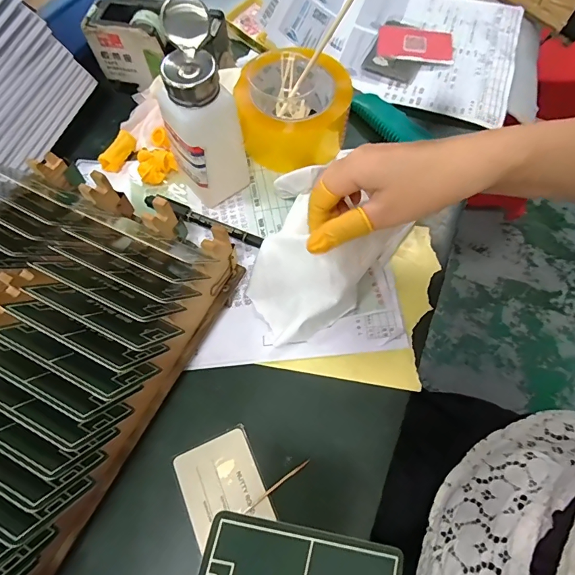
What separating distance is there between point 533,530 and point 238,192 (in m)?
0.378

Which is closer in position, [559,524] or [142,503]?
[142,503]

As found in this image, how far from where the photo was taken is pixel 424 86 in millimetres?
438

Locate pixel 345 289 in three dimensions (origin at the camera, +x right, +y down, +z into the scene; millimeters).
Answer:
(47, 2, 318)

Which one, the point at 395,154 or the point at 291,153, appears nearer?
the point at 395,154

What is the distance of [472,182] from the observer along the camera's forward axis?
0.255 metres

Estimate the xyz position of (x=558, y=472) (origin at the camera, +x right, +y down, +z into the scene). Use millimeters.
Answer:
(230, 156, 333)

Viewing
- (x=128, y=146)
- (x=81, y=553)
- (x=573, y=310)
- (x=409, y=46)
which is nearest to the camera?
(x=81, y=553)

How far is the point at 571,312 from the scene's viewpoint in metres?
1.100

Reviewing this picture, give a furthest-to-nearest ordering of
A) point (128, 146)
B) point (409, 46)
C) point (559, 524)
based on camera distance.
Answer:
point (409, 46) → point (128, 146) → point (559, 524)

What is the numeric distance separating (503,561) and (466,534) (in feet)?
0.111

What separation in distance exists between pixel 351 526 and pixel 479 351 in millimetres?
929

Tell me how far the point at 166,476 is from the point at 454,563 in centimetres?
25.0

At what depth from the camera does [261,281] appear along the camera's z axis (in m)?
0.334

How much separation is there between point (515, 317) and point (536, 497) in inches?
35.26

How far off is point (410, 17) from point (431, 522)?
562 millimetres

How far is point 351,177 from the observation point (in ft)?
0.913

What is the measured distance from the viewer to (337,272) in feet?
1.036

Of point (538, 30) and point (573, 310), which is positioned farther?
point (573, 310)

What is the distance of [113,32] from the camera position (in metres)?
0.378

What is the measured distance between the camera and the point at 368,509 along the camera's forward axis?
26.9cm

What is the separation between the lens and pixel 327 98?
1.316ft

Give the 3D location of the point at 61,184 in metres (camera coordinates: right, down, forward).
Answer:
(-0.191, -0.087, 0.333)
